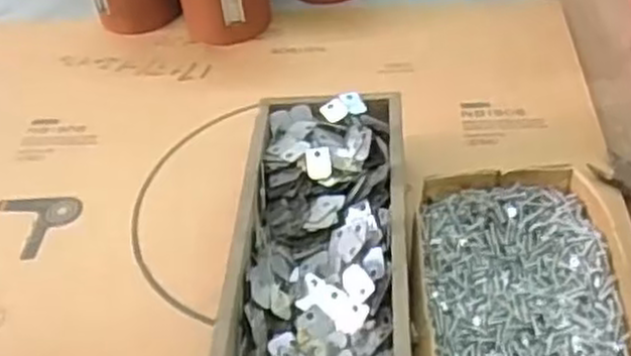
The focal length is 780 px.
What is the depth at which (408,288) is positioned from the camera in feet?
1.35

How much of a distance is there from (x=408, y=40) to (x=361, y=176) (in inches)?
9.10

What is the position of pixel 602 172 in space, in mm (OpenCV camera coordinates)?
(198, -4, 530)

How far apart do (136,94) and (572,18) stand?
15.44 inches

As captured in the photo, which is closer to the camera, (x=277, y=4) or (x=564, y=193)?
(x=564, y=193)

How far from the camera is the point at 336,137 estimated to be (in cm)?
51.6

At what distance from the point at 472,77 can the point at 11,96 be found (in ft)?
1.29

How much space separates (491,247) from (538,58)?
23.2cm

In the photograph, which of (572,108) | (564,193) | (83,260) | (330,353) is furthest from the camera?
(572,108)

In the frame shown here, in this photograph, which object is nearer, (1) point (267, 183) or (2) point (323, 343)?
(2) point (323, 343)

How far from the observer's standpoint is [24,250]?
1.784 ft

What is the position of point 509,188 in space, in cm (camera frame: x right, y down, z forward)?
(12.1, 0.6, 48.1)

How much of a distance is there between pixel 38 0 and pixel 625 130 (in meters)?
0.57

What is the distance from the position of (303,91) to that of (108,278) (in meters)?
0.22

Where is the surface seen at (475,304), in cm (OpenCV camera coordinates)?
(9.0, 7.1, 44.0)

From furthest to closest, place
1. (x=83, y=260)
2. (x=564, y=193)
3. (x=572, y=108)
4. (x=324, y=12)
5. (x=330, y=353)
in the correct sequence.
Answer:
1. (x=324, y=12)
2. (x=572, y=108)
3. (x=83, y=260)
4. (x=564, y=193)
5. (x=330, y=353)

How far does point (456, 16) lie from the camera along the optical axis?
0.70 metres

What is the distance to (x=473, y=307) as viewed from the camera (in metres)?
0.44

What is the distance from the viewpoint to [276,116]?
532 mm

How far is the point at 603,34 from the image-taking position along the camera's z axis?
2.204 feet

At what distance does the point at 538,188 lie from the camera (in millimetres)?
479

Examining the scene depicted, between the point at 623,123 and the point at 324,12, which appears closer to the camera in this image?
the point at 623,123

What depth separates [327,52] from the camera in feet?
2.23
